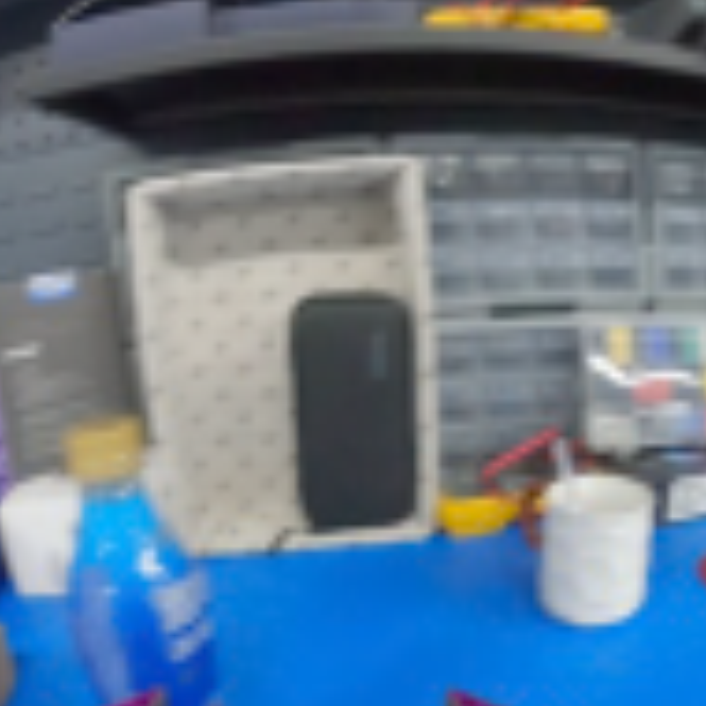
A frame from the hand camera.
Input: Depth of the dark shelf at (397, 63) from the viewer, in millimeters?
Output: 537mm
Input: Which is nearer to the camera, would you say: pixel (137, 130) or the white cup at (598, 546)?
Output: the white cup at (598, 546)
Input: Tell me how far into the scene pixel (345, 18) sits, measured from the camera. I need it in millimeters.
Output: 552mm
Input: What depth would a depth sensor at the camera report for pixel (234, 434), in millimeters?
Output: 641mm
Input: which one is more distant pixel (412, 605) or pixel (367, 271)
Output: pixel (367, 271)
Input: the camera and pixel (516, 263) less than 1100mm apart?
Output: yes
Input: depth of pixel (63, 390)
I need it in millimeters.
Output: 578mm
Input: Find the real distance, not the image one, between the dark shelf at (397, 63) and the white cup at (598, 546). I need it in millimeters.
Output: 426mm
